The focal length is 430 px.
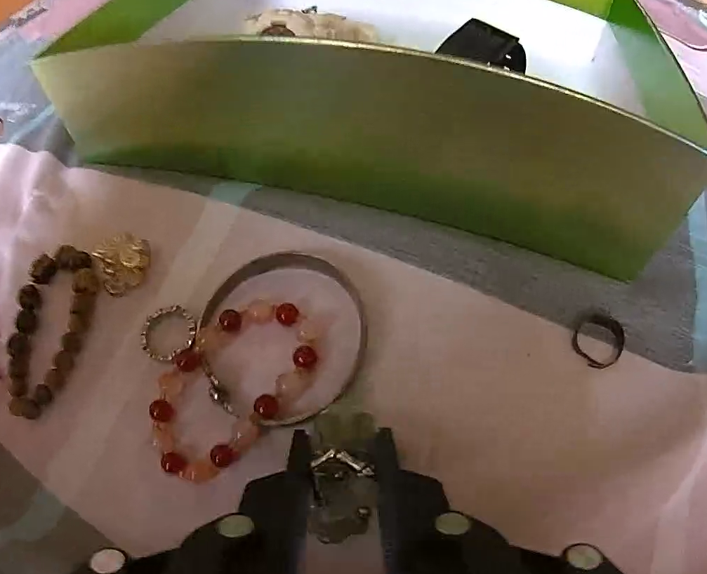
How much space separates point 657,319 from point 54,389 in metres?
0.238

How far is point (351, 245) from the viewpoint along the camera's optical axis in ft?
0.524

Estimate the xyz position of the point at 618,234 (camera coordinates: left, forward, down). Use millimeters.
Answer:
(-94, 133, -21)

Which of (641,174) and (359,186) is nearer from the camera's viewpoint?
(641,174)

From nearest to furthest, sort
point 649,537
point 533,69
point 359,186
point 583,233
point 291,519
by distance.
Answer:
point 291,519
point 649,537
point 583,233
point 359,186
point 533,69

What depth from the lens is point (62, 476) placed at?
115 millimetres

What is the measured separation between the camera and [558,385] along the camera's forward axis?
0.131 metres

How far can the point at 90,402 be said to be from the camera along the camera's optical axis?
5.13 inches

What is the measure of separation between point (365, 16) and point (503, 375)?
0.875ft

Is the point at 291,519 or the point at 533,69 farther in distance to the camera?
the point at 533,69

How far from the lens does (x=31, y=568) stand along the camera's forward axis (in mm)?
95

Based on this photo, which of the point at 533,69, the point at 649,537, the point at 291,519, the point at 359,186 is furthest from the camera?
the point at 533,69

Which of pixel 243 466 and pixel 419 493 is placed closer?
pixel 419 493

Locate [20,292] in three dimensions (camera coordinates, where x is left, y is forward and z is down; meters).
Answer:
(0.148, 0.151, -0.002)

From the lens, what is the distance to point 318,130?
0.469 ft

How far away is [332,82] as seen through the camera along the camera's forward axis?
4.86 inches

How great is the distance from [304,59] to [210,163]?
0.241ft

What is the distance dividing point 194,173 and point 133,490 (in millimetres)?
135

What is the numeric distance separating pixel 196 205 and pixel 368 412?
0.111 m

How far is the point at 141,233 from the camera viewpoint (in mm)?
168

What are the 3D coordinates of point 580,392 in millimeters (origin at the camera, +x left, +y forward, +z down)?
(-77, 129, 34)

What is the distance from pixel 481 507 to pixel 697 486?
8.8 centimetres

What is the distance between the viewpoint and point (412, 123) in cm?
12.9
